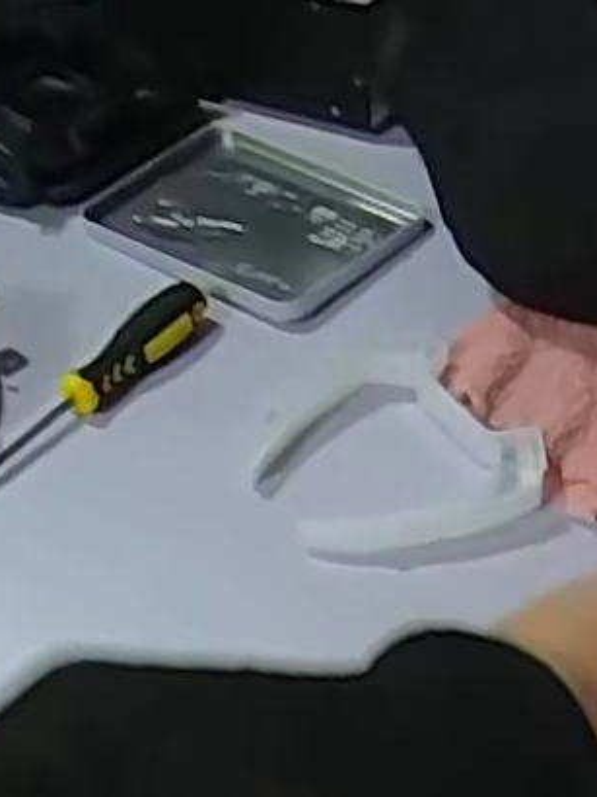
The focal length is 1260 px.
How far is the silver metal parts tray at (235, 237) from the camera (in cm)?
64.2
